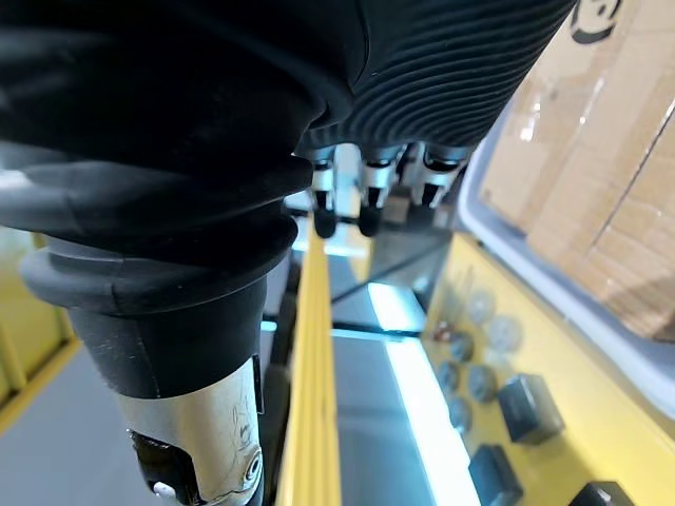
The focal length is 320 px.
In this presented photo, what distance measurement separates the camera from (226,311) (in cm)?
6.4

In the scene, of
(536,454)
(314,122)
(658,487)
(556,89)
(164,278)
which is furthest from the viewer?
(536,454)

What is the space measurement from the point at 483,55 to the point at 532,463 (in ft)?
2.57

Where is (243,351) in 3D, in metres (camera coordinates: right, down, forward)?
(-0.021, 0.020, 0.075)

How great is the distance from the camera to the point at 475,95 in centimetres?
7.8

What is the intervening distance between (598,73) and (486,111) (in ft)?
0.81

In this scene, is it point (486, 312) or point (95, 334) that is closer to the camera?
point (95, 334)

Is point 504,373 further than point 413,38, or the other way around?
point 504,373

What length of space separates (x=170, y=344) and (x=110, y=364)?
0.01 metres

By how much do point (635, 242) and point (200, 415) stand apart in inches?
10.11

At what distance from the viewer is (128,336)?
2.36 inches

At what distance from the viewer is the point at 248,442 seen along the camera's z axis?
0.299 feet

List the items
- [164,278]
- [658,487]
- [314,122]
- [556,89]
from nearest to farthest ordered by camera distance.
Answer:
[164,278], [314,122], [556,89], [658,487]

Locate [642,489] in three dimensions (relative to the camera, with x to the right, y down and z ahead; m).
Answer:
(0.430, 0.305, 0.425)

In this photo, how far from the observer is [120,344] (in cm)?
6.1

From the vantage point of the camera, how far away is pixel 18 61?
36 mm

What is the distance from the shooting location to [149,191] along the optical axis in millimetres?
45

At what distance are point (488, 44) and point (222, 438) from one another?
4.29 inches

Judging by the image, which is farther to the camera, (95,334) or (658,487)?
(658,487)

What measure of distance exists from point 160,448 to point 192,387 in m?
0.02

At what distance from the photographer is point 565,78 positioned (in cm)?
27.3

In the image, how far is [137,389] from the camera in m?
0.07

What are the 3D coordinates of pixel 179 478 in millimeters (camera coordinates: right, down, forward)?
(-39, 54, 81)
